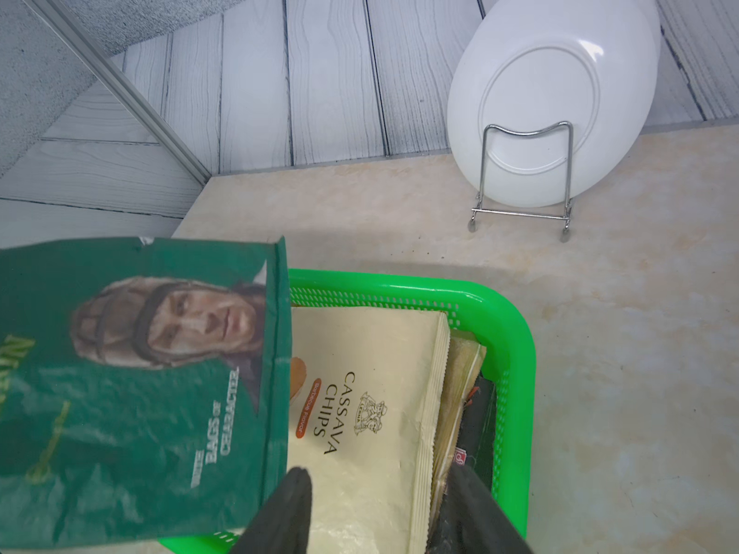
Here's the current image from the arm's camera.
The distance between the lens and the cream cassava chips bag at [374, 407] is 24.8 cm.
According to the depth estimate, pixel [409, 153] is 56.5 cm from the camera.
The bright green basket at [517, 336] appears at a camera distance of 24.6 cm.
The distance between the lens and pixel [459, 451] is 23.1 cm.
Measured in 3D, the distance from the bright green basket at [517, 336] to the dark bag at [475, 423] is 7.4 cm.
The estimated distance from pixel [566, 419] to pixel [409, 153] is 44.9 cm.
